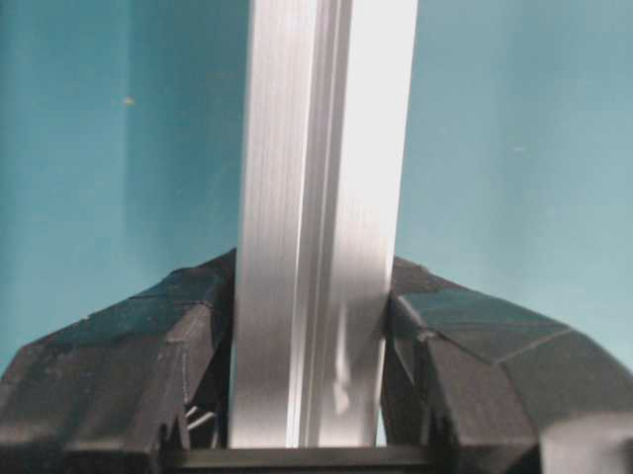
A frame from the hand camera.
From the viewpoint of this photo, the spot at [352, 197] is 0.115m away.
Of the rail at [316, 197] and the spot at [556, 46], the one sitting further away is the spot at [556, 46].
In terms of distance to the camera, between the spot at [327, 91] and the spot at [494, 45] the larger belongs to the spot at [494, 45].
